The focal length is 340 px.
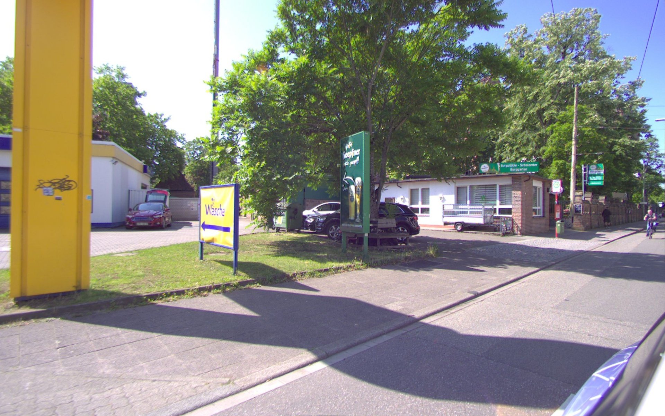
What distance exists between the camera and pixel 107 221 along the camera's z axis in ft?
60.6

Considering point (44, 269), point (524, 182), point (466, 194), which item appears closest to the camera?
point (44, 269)

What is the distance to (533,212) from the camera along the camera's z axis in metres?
20.4

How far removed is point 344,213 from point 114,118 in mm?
36754

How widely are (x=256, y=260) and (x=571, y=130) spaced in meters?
32.8

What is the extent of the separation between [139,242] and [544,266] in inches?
514

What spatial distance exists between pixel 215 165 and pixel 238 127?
2573 mm

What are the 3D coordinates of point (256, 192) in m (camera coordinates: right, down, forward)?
(-2.07, -0.31, 9.91)

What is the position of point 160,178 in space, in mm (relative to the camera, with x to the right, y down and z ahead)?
(-19241, -2832, 39511)

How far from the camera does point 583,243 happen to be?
16.0m

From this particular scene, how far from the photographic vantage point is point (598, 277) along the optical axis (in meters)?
7.71

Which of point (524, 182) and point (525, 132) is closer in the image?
point (524, 182)

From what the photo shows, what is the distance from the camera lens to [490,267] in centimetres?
877

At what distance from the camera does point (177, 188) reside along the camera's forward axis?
43946 millimetres

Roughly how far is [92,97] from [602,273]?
435 inches

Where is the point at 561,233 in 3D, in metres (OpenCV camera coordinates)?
(14.11, 1.73, 20.78)

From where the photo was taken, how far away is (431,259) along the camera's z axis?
958 centimetres

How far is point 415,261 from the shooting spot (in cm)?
925

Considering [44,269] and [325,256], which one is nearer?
[44,269]

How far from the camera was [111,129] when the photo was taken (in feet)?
122

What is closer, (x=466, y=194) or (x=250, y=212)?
(x=250, y=212)

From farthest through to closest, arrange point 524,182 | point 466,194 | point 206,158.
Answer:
point 466,194 → point 524,182 → point 206,158

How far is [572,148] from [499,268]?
28.7m
